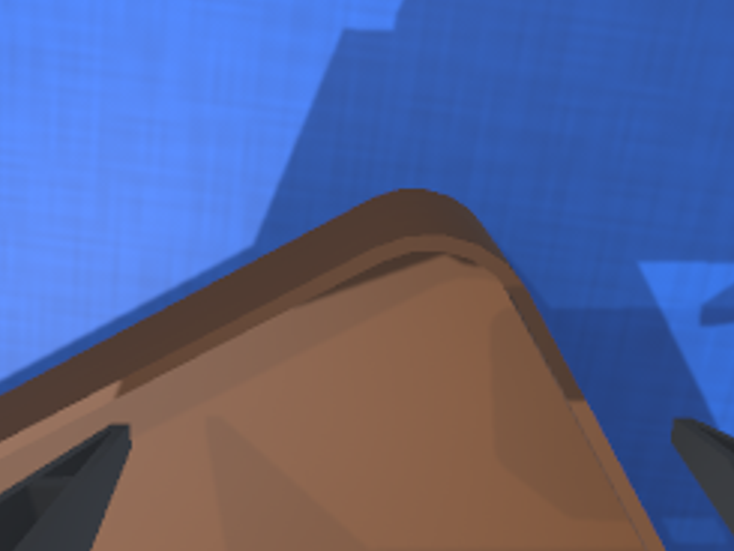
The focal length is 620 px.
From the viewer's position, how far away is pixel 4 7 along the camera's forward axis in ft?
0.320

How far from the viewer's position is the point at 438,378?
12.1cm

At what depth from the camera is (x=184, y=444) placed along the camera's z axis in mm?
125

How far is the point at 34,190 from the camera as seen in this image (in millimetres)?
109

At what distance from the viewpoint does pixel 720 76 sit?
0.104 metres

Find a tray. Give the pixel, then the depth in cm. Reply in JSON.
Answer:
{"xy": [325, 519], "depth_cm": 13.2}
